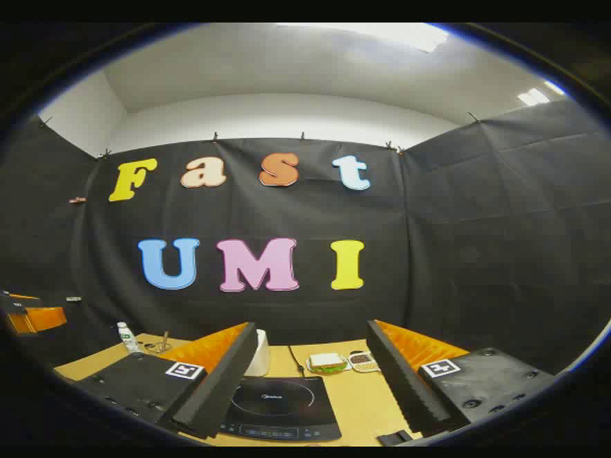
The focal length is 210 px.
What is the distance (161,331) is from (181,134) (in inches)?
48.23

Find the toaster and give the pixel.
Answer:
[259, 353]

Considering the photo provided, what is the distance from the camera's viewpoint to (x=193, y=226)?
862 mm

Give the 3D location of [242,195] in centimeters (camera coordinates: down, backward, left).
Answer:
(-18.0, -91.4, 28.5)

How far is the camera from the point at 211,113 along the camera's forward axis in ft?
3.160

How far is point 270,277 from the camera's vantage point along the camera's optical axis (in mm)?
889

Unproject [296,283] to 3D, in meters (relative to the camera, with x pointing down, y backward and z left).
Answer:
(0.270, -0.906, 0.041)

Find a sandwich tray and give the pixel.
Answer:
(326, 362)

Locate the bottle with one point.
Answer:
[127, 337]

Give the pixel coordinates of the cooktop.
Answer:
(279, 407)

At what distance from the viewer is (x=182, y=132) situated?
893mm

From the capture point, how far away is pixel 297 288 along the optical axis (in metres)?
0.905

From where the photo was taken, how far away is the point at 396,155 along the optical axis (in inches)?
43.64

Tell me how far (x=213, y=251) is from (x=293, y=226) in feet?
1.249

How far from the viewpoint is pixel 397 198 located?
42.02 inches

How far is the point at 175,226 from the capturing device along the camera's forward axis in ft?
2.759
